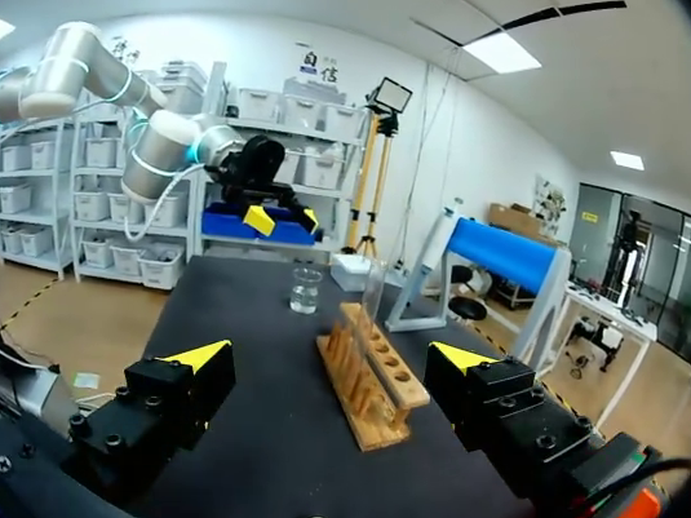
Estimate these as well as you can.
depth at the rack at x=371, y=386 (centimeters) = 30
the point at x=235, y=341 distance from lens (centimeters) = 43
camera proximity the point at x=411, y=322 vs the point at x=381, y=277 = point at x=381, y=277
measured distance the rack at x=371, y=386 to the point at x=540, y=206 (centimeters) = 476
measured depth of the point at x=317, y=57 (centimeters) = 206
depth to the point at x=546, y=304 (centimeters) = 29
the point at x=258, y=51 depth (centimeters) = 187
